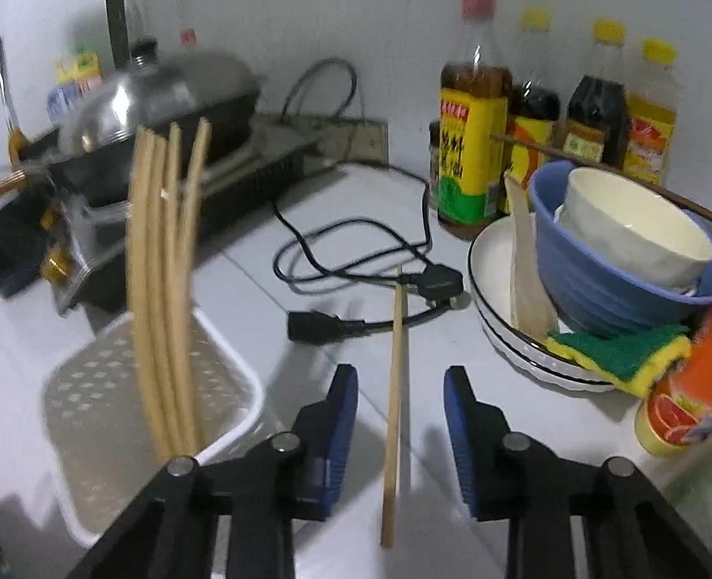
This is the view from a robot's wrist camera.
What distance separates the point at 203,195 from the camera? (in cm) I'd estimate 34.3 cm.
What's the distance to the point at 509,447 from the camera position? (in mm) The depth is 72 mm.
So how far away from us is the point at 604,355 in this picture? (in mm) Looks like 159 mm.
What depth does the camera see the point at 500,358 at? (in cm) Estimated at 25.0 cm.
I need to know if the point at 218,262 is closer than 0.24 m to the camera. no
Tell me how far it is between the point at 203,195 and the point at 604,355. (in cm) 37.7 cm or so.
